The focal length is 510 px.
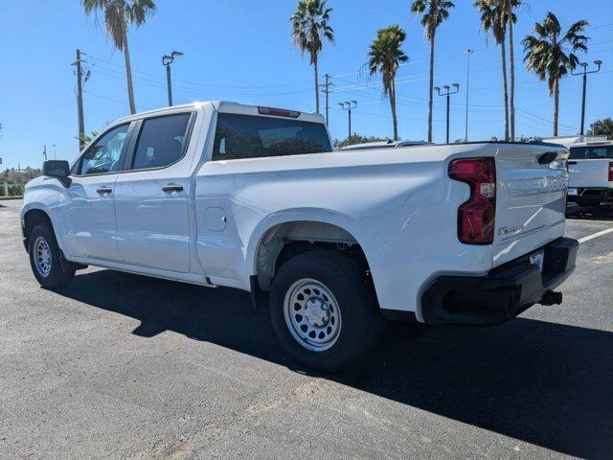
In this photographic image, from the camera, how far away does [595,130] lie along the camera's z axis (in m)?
57.0

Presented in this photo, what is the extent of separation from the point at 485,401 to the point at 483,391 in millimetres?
148

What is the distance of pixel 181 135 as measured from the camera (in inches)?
187

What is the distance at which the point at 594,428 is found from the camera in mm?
2947

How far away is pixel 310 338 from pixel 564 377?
6.07ft

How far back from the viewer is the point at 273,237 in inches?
158

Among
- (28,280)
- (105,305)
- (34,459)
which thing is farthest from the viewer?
(28,280)

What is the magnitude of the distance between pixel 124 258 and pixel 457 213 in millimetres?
3622

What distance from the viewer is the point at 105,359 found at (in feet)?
13.6

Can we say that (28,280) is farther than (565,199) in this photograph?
Yes

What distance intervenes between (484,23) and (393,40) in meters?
6.22

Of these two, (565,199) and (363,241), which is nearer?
(363,241)

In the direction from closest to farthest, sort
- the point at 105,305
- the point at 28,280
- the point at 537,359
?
1. the point at 537,359
2. the point at 105,305
3. the point at 28,280

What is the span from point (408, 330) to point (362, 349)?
130 cm

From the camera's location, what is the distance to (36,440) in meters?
2.95

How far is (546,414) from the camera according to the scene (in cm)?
313

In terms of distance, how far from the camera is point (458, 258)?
2.99 m

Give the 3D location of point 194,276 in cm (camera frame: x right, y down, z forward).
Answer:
(-100, 42, 456)

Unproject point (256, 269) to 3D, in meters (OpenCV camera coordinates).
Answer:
(-0.40, 0.32, 4.07)

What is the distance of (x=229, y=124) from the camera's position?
15.5ft

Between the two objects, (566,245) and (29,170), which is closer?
(566,245)

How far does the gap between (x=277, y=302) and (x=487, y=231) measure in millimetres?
1702

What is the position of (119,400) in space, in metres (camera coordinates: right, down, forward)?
(-1.26, 1.14, 3.43)
